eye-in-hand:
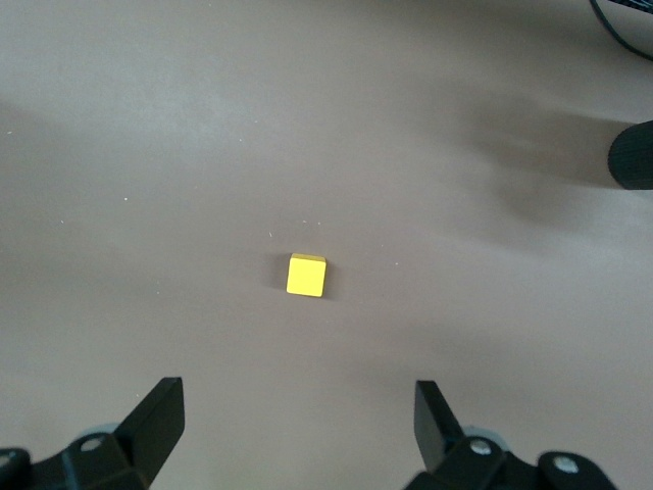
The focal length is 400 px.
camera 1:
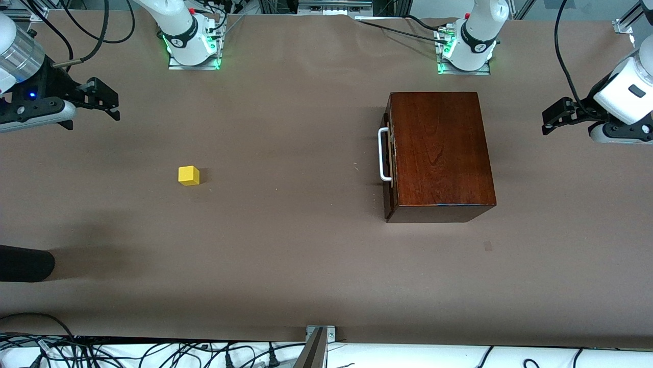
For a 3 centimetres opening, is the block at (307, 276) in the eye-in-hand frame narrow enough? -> no
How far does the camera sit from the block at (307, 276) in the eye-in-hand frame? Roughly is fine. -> 55 centimetres
